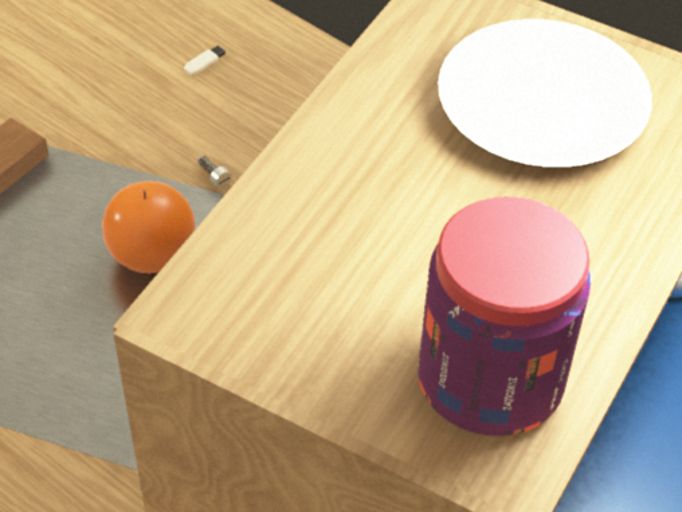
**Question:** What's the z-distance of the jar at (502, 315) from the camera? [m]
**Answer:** Approx. 0.709 m.

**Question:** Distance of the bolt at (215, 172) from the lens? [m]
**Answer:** Approx. 1.293 m.

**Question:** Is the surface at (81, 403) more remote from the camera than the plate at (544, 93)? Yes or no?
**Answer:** Yes.

